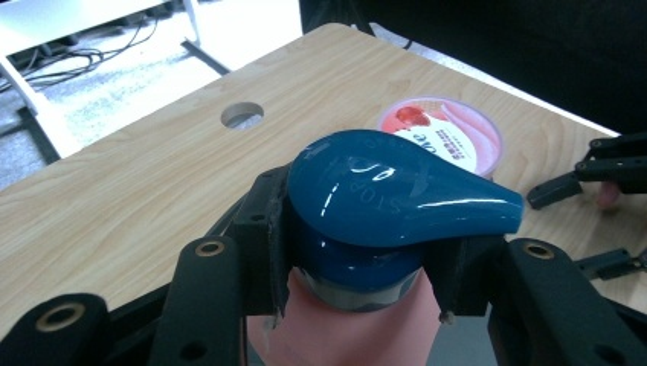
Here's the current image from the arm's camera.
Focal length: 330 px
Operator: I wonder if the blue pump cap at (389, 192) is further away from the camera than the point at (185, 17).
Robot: No
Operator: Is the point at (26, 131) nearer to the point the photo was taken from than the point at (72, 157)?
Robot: No
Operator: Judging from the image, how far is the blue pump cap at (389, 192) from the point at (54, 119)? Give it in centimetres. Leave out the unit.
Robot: 164.7
